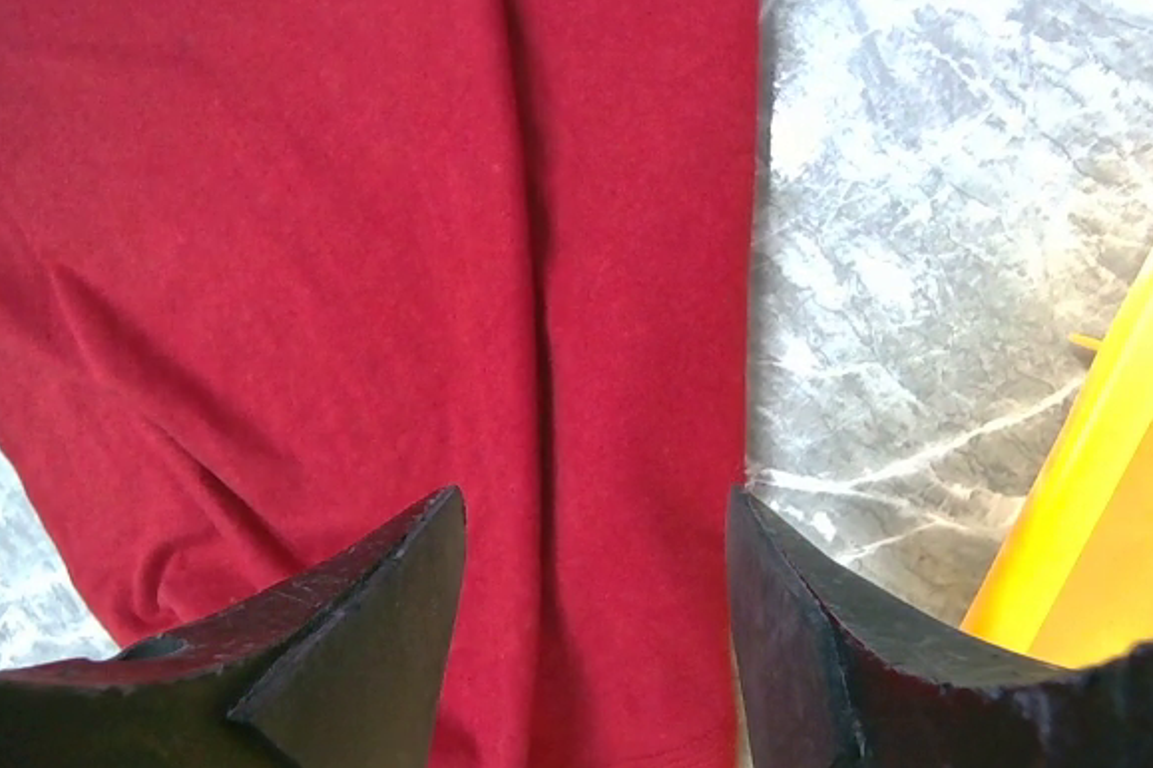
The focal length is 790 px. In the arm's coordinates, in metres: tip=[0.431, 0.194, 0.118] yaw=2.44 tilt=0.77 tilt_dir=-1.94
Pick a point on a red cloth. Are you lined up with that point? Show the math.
Red cloth: pixel (357, 223)
Spot straight below the gripper: (701, 423)
Offset right in the image ≈ -0.122 m
Offset up in the image ≈ 0.063 m
Image right, in the arm's axes = (cos(yaw), sin(yaw)) = (cos(2.44), sin(2.44)) = (-0.764, 0.645)
Image up, in the arm's axes = (-sin(yaw), cos(yaw)) = (-0.645, -0.764)
Move = offset right · image right + offset up · image up = -0.122 · (-0.764, 0.645) + 0.063 · (-0.645, -0.764) = (0.053, -0.127) m
Target = tip + move = (0.431, 0.194) + (0.053, -0.127) = (0.484, 0.067) m
Distance to move = √(0.053² + (-0.127)²) = 0.138 m
Lined up (within 0.02 m)? 0.138 ≥ 0.02, so no
